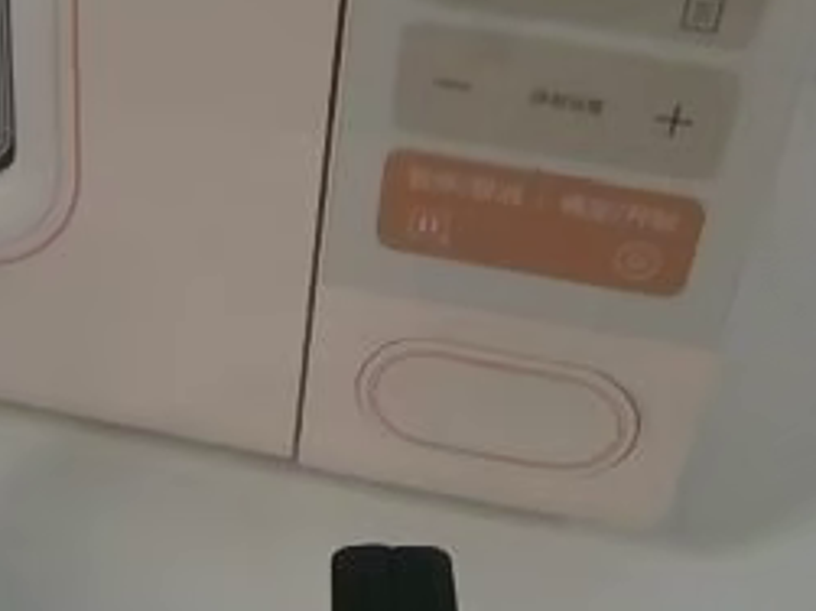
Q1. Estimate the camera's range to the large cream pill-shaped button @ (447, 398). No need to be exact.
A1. ~26 cm

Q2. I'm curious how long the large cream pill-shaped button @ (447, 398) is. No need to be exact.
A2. ~6 cm

